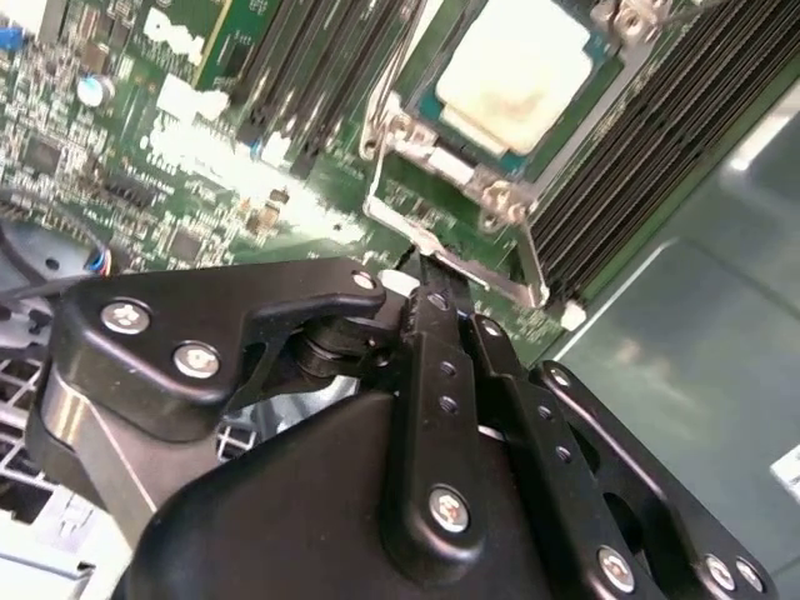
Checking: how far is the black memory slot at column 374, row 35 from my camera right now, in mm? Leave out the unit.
165
